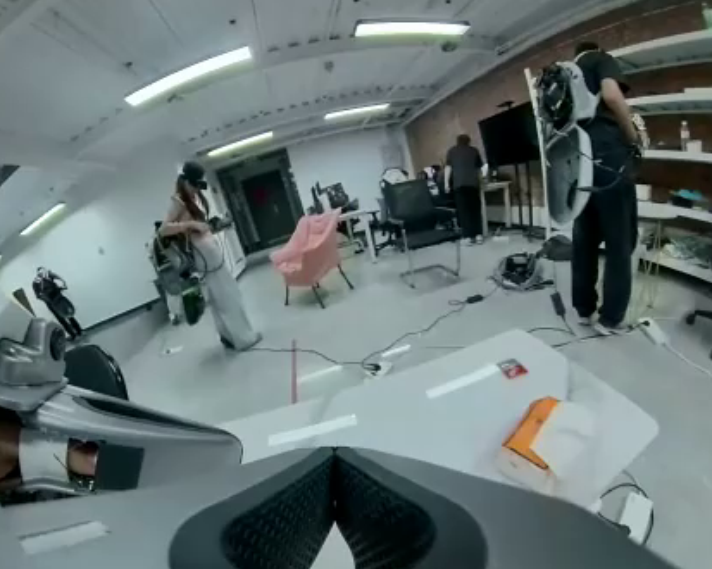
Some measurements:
How far away from the viewer does the red tag seen at column 512, row 371 sit in m? Return JSON. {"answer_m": 0.59}
is the camera less than 0.3 metres away from the point at column 504, row 369
Return JSON. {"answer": false}
closer one? the point at column 278, row 212 / the orange pack seen at column 530, row 430
Return JSON. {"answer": "orange pack seen at column 530, row 430"}
If I'm looking through this camera, how far away is the point at column 150, row 278 in m? Return JSON. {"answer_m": 3.68}
From the orange pack seen at column 530, row 430, how far is the red tag seen at column 512, row 371 in m? Return JSON. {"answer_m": 0.26}
What's the depth of the point at column 457, row 204 in this frame in m? Return JSON. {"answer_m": 3.51}
Depth of the point at column 369, row 164 from the viewer in m? Return JSON. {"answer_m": 5.68}
